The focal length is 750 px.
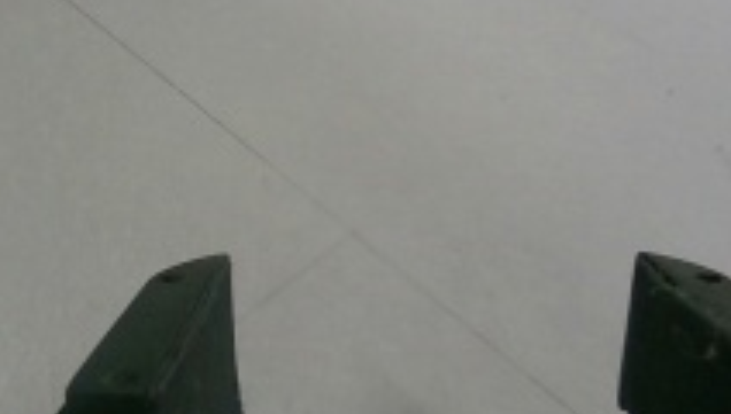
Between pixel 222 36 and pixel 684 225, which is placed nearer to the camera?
pixel 684 225

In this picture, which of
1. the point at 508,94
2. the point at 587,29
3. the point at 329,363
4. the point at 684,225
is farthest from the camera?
the point at 587,29

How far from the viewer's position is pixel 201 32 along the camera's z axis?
0.687 ft

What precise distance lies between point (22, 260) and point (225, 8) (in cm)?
9.6

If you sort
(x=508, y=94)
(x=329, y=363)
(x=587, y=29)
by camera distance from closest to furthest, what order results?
1. (x=329, y=363)
2. (x=508, y=94)
3. (x=587, y=29)

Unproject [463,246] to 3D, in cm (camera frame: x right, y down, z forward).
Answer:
(2.2, 0.9, 16.7)

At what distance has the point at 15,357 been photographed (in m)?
0.14

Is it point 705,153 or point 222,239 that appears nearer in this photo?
point 222,239

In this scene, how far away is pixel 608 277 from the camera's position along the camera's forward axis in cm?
16.4

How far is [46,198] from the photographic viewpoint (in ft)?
0.56

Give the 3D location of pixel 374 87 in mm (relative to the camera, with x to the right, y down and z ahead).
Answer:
(2, -31, 199)

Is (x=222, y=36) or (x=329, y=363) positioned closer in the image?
(x=329, y=363)

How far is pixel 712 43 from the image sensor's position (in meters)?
0.22

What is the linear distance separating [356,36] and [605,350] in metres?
0.11

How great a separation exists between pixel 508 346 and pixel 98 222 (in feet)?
0.30

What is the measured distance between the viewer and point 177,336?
7.8cm

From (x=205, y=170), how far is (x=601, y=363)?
98 mm

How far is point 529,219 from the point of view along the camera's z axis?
17.3 centimetres

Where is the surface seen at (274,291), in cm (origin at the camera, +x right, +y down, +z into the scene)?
(-1.9, 1.8, 15.7)

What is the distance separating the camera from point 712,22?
226 millimetres

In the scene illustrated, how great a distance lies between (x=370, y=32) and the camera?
0.700 ft

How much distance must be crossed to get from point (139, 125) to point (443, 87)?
78 mm

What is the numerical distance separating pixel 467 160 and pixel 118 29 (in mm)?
102
